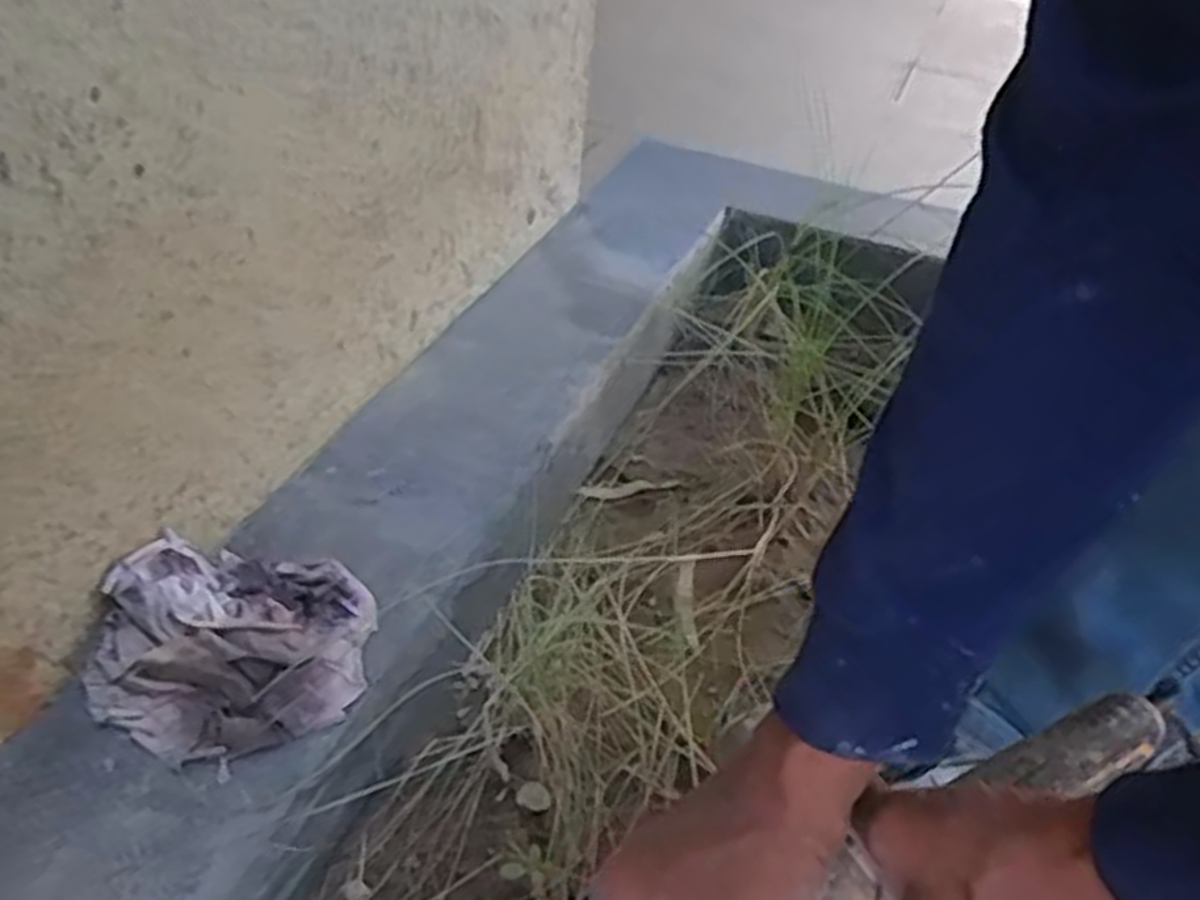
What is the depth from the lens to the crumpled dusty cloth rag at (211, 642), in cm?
57.9
